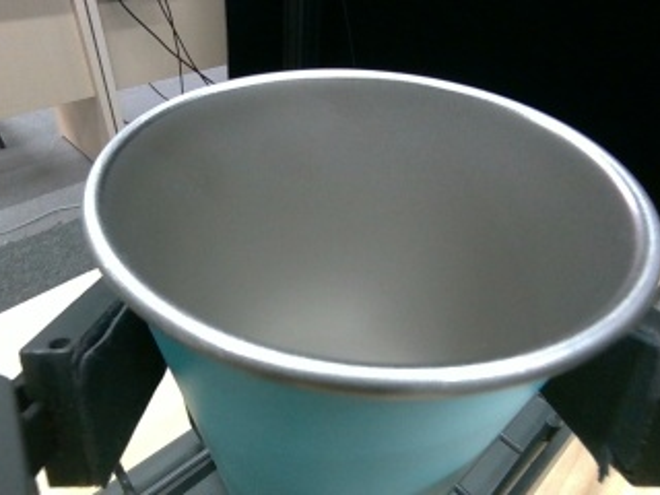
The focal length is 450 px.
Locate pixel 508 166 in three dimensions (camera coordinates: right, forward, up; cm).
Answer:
(3.6, 9.3, 1.7)

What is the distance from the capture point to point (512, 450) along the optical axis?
18.6 cm

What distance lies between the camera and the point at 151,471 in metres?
0.150

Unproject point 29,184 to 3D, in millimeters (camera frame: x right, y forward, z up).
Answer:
(-1057, 1510, 222)

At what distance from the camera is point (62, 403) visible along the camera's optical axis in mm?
64

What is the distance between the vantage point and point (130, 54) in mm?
1356

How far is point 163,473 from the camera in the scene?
15.0 cm

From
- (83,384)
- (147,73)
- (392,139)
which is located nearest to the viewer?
(83,384)

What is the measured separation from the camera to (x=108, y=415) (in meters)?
0.070

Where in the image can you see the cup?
(364,310)

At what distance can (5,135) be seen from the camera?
5.826 ft

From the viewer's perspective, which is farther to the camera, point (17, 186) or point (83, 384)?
point (17, 186)

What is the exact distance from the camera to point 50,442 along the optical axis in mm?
65

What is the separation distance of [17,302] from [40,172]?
0.684 m

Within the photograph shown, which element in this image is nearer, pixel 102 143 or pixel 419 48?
pixel 419 48

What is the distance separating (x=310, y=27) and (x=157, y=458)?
120.1 centimetres

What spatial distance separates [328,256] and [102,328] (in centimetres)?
6.9

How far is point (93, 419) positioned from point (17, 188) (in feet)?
5.863
